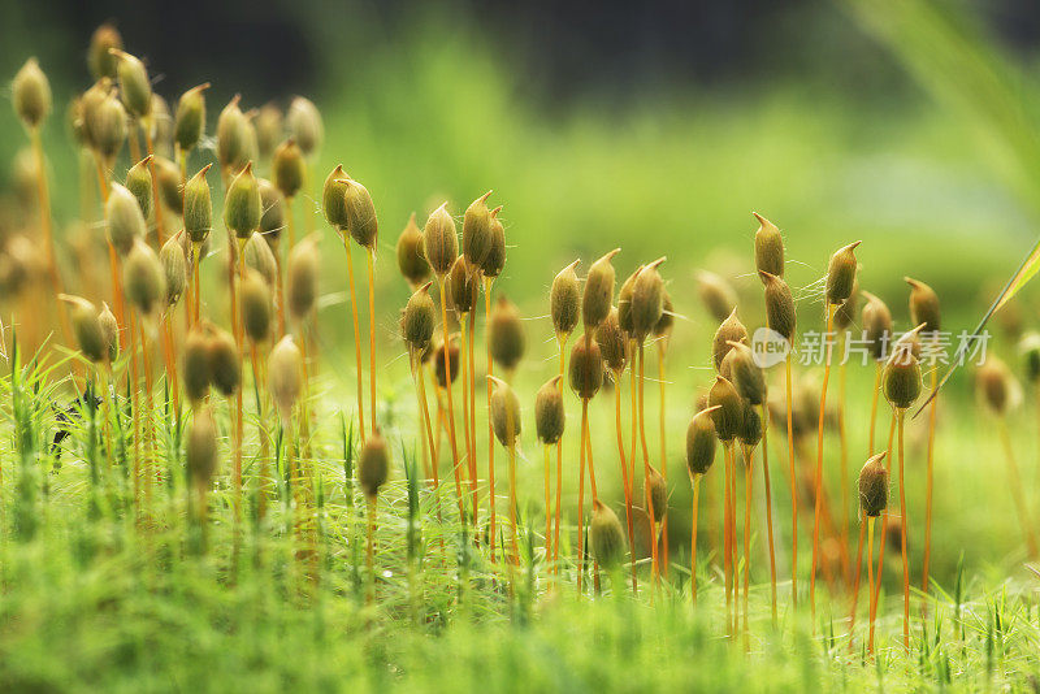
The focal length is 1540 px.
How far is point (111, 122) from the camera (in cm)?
12.5
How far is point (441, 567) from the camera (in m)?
0.12
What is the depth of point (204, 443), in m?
0.10
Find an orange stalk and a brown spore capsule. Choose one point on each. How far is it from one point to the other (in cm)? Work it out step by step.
Orange stalk: at (819, 464), depth: about 12.0 cm
Brown spore capsule: at (302, 278), depth: about 10.8 cm
Difference across the image: about 4.1 cm
Depth difference = 12.0 - 10.8 = 1.2 cm
Distance = sqrt(difference across the image^2 + depth difference^2) = sqrt(4.1^2 + 1.2^2) = 4.3 cm
